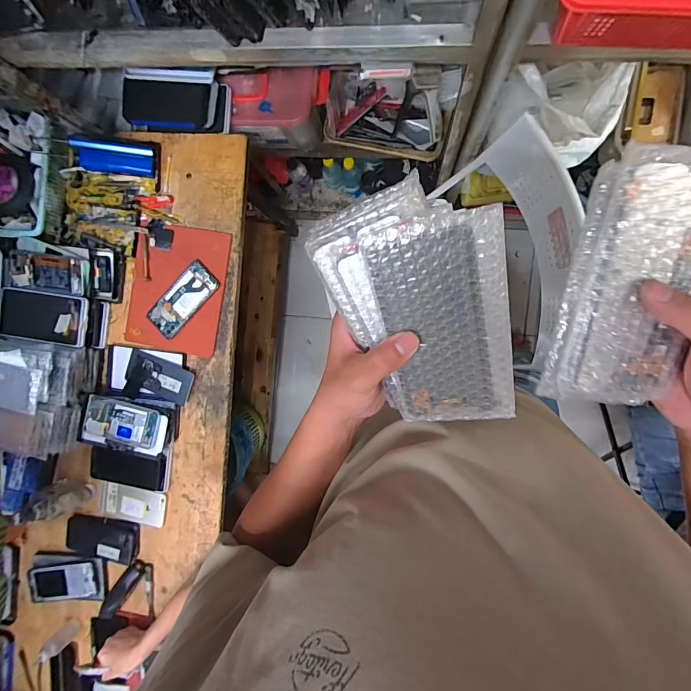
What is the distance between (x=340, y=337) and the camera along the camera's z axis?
32.4 cm

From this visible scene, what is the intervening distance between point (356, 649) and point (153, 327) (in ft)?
2.445

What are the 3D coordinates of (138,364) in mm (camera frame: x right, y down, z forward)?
(-428, 39, 782)

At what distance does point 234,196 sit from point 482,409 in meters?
0.645

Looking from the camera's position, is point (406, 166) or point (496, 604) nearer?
point (496, 604)

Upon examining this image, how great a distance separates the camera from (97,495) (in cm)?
81.0

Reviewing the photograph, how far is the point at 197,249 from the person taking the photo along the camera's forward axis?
75.9 centimetres

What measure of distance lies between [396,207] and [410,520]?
21.0cm

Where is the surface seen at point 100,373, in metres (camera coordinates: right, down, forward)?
(-0.517, 0.059, 0.797)

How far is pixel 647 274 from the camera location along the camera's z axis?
0.838 feet

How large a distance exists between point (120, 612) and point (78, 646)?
12.4cm

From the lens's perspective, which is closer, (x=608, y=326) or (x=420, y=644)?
(x=420, y=644)

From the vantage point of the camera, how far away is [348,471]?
1.226 feet

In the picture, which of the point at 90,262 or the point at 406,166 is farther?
the point at 406,166

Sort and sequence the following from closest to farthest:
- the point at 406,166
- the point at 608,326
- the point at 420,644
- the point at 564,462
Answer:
1. the point at 420,644
2. the point at 608,326
3. the point at 564,462
4. the point at 406,166

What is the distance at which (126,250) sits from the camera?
781 mm

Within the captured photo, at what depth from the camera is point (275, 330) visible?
134.8 cm

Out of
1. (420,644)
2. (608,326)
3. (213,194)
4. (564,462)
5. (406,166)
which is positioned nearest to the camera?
(420,644)

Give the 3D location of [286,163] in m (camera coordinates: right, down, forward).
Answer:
(-0.169, -0.524, 1.089)

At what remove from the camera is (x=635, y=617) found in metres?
0.196

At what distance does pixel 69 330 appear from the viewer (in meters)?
0.767

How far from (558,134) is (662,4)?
0.233 meters
